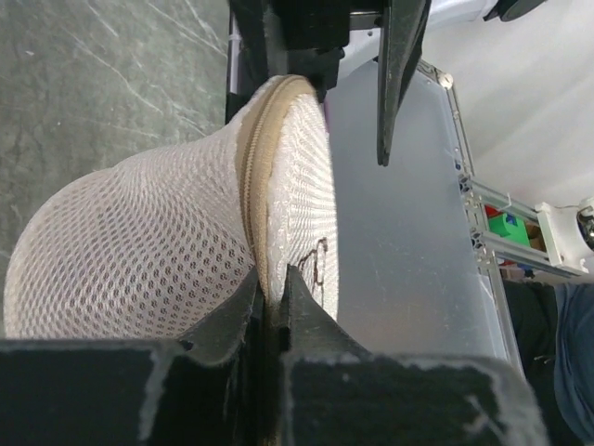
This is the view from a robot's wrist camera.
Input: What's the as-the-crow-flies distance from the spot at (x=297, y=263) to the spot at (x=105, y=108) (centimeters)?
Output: They're about 36.7 cm apart.
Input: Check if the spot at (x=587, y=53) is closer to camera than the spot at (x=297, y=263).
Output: no
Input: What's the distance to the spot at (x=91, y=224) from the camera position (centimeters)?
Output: Its depth is about 16.5 cm.
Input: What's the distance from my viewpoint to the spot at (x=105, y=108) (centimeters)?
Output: That's 41.9 cm.
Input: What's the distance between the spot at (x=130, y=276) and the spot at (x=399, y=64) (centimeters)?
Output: Best guess: 14.4 cm.
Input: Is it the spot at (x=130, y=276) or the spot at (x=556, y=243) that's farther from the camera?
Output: The spot at (x=556, y=243), it's more distant.
